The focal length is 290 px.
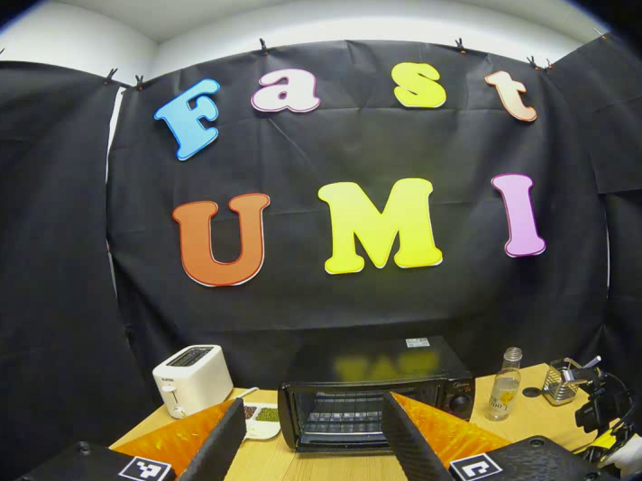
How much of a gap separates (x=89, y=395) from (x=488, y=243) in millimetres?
1279

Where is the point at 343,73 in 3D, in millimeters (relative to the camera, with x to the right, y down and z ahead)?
(81, -670, 847)

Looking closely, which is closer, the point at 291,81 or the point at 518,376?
the point at 518,376

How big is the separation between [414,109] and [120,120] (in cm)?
101.7

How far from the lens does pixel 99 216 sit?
689mm

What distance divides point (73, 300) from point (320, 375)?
699 millimetres

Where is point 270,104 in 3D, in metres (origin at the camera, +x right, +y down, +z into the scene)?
(-0.164, -0.524, 0.855)

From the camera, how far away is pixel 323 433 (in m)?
0.421

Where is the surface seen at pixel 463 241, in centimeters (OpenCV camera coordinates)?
(41.0, -0.7, 76.4)

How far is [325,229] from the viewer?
80.6 centimetres

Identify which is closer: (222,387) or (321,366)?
(321,366)

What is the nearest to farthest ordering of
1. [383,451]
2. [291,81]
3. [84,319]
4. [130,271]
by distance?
[383,451] → [84,319] → [130,271] → [291,81]

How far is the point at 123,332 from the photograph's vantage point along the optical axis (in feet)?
2.296

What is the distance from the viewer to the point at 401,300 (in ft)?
2.482

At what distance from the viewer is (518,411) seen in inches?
16.13

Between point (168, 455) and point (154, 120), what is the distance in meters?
1.109

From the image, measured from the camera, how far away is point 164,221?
80.4cm

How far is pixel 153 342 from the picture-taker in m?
0.765

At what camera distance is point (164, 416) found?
49.5 cm

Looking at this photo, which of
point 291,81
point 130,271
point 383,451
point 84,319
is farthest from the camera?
point 291,81

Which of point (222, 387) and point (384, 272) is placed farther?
point (384, 272)

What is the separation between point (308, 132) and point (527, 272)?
0.828 meters

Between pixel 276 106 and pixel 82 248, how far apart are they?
2.530 feet
